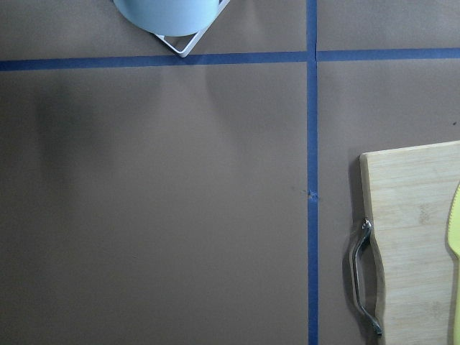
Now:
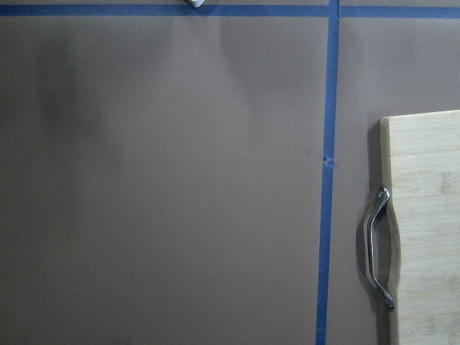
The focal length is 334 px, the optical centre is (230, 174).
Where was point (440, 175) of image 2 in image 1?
[419, 206]
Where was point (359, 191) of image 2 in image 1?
[343, 223]
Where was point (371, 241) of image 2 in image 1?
[357, 271]
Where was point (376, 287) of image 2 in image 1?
[364, 314]
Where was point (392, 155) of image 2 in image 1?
[372, 190]
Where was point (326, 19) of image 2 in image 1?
[305, 63]
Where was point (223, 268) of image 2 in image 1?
[217, 301]
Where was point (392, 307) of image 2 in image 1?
[379, 334]
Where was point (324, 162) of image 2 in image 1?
[309, 196]
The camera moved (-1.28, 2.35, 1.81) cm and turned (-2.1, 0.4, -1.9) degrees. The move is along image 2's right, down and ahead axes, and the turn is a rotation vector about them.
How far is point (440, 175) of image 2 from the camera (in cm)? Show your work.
In image 1: (419, 206)
Lens distortion: small
With the camera's turn undone = (419, 206) rotated by (2.1, -0.4, 1.9) degrees = (414, 200)
Parallax in x = 414 - 440 = -26 px
Pixels from centre = 414 - 230 = 184 px
Depth = (focal length · move right - pixels from centre · move ahead) / parallax = (334 · (-1.28) - 184 · 1.81) / (-26) = (-427.52 - 333.04) / (-26) = -760.56 / (-26) = 29.3 cm
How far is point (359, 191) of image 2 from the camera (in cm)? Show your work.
In image 1: (343, 223)
Lens distortion: small
With the camera's turn undone = (343, 223) rotated by (2.1, -0.4, 1.9) degrees = (338, 214)
Parallax in y = 214 - 191 = 23 px
Pixels from centre = 214 - 174 = 40 px
Depth = (focal length · move down - pixels from centre · move ahead) / parallax = (334 · 2.35 - 40 · 1.81) / 23 = (784.9 - 72.4) / 23 = 712.5 / 23 = 31.0 cm
